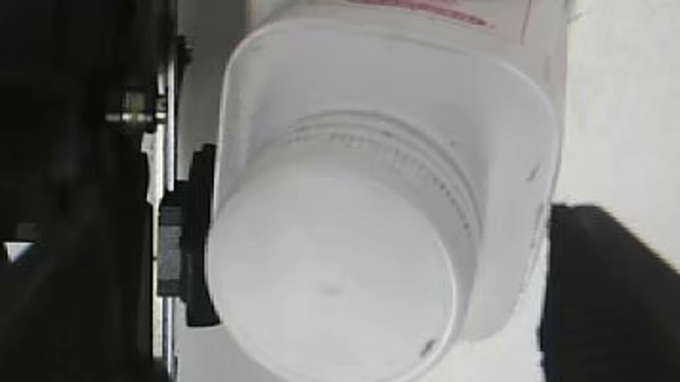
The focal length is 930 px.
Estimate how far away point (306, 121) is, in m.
0.142
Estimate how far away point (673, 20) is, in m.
0.231
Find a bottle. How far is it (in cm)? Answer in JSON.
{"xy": [392, 111], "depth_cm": 14.2}
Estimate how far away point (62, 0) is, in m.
0.173
